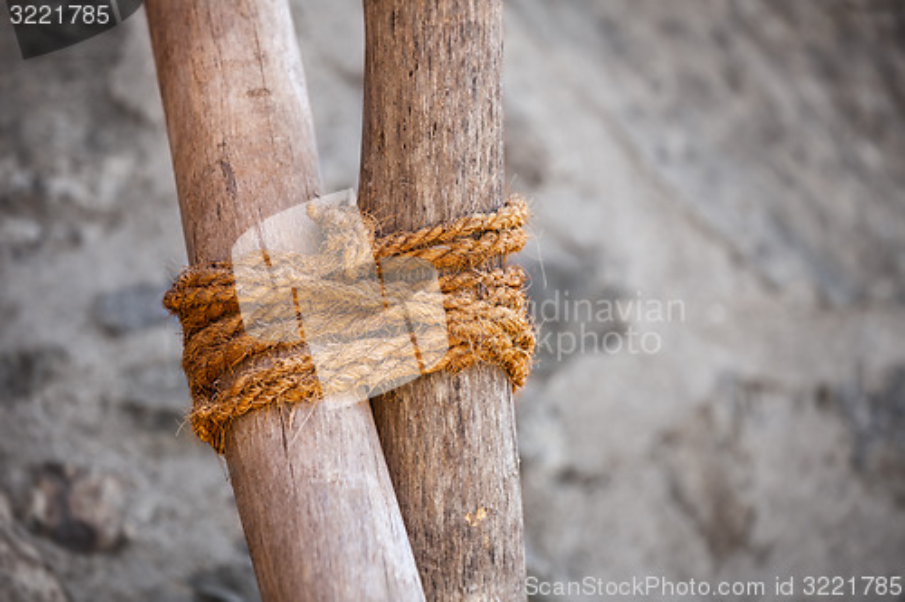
the natural fiber rope near x=290, y=364 z-depth = 47.3 centimetres
